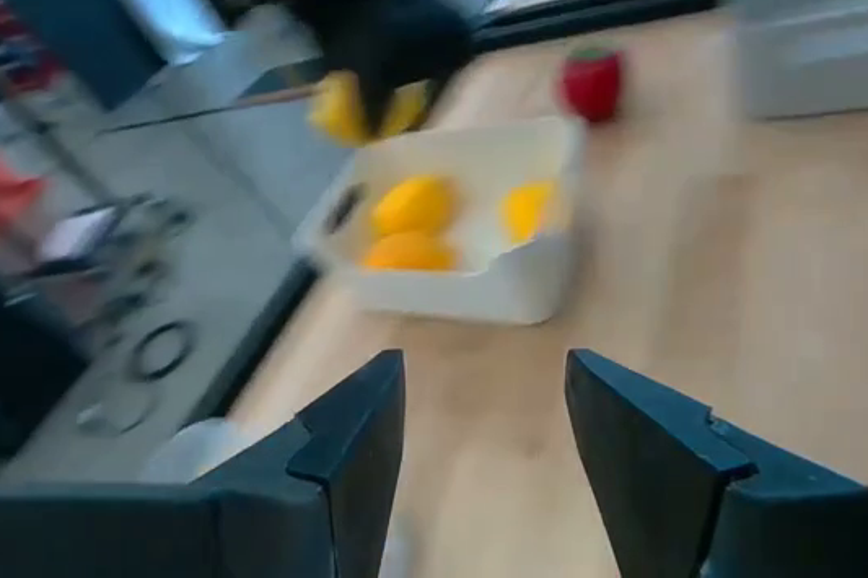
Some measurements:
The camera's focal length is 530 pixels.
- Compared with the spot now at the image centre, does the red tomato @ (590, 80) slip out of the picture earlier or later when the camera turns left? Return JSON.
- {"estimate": "earlier"}
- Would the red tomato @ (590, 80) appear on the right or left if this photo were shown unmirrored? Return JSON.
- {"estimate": "right"}
